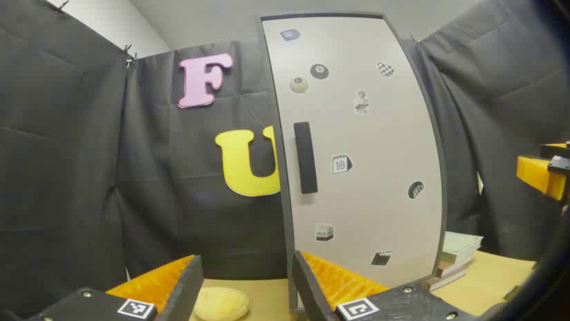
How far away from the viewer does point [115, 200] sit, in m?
The camera is 0.803 m from point [115, 200].
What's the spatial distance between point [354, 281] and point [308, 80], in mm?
approx 502 mm
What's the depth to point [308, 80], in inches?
Maybe 20.0 in.
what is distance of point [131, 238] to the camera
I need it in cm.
82.4 cm, roughly.
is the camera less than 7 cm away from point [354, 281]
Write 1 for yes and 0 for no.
0
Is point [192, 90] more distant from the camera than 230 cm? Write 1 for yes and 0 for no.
0
